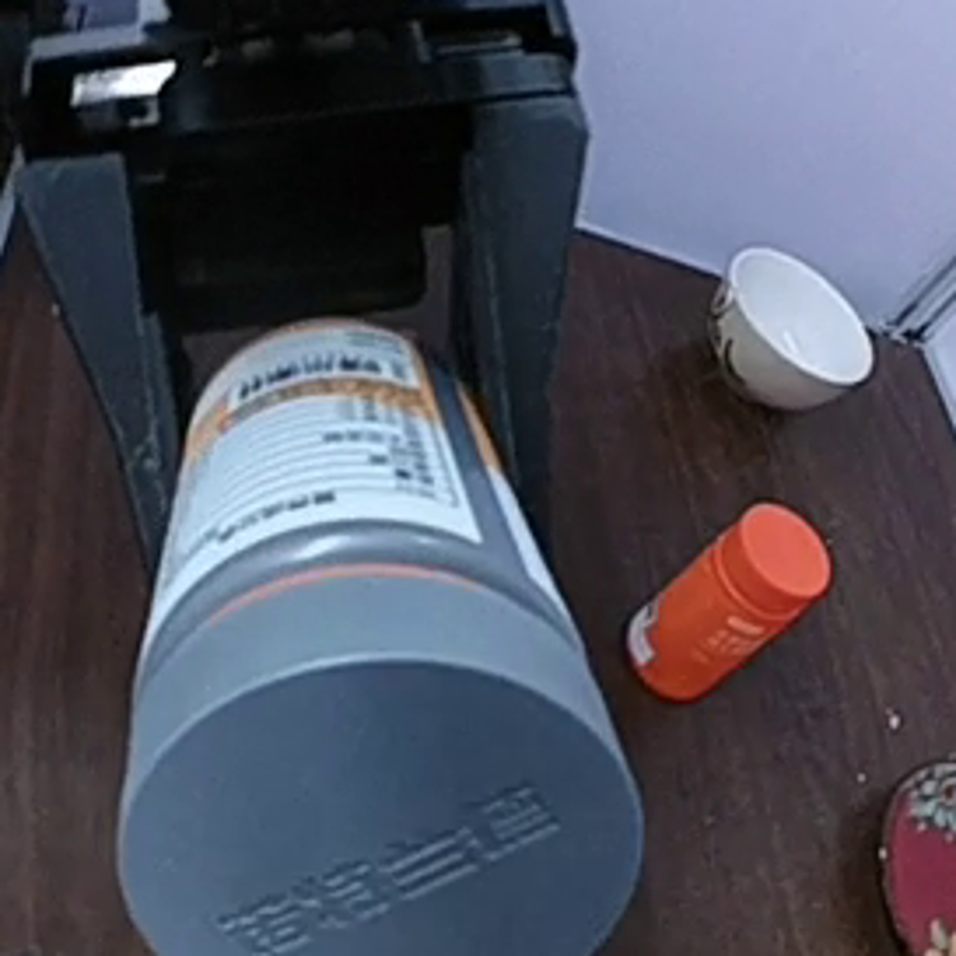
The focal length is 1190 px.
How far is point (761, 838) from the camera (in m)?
0.565
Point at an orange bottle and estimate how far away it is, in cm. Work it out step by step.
Position in the image: (768, 565)
Edge pixels: (691, 566), (763, 643)
Size in the image = √((763 − 691)² + (643 − 566)²) = 105 px
True size ≈ 5.0 cm
Depth = focal length × true size / size in the image = 1190 × 5.0 / 105 = 56.7 cm
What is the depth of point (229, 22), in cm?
15.7
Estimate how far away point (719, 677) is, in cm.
58.7
